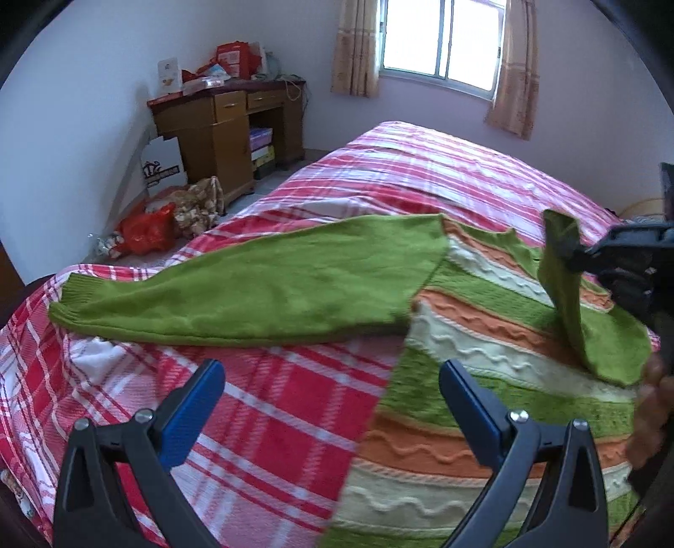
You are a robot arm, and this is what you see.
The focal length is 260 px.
Of the bed at (261, 405) and the point at (546, 304), the one in front from the camera's view is the bed at (261, 405).
Along the camera's viewing axis, the point at (287, 359) is 166 millimetres out.
The difference in camera distance, the point at (354, 203) minus the point at (444, 326), is 121 millimetres.
The segment joining the point at (306, 304) and the bed at (261, 405) has a length of 80 millimetres.
